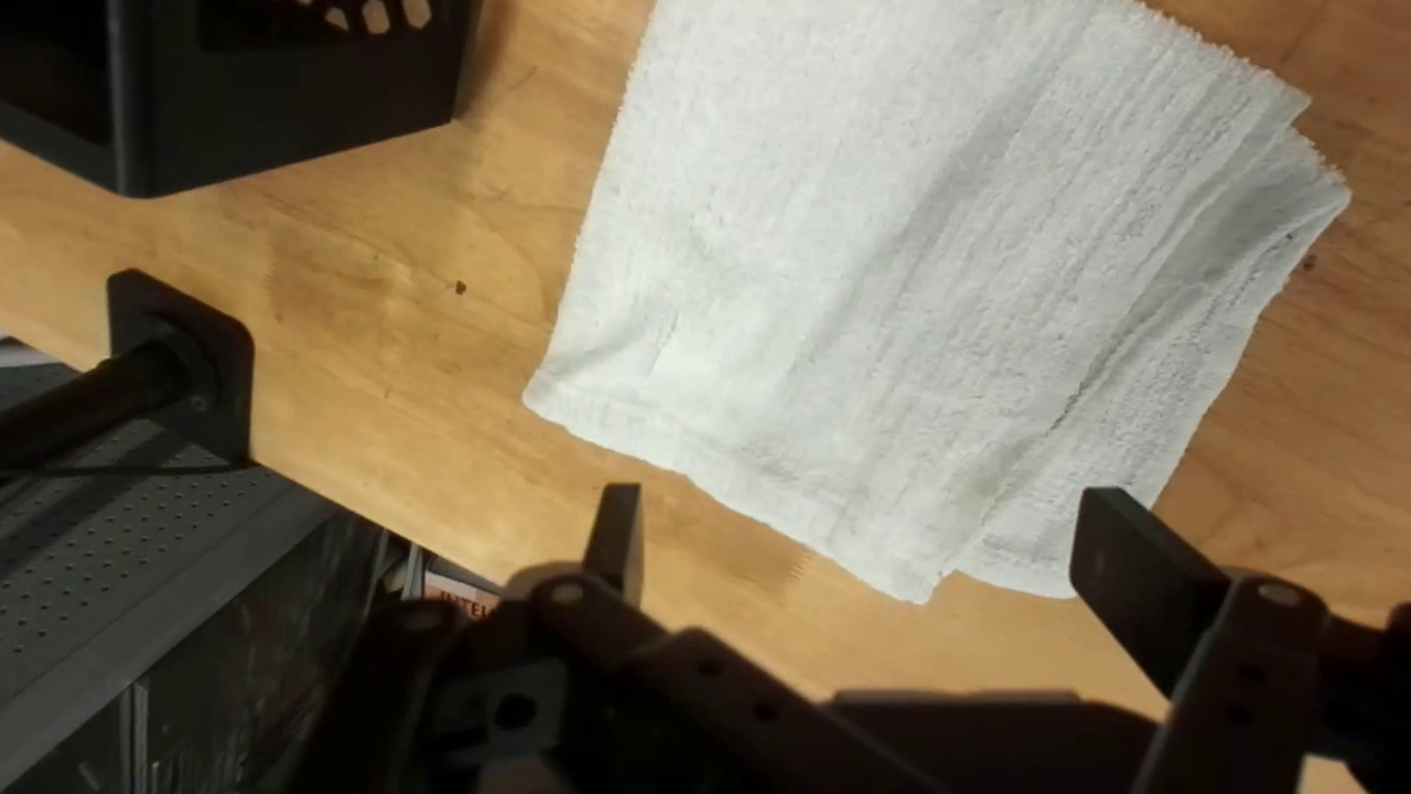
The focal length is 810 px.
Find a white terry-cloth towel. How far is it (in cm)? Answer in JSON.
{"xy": [962, 211], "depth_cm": 25.9}
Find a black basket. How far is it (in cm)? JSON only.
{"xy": [173, 95], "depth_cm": 18.2}
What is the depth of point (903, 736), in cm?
8.8
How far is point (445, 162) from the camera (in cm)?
31.3
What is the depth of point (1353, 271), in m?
0.243
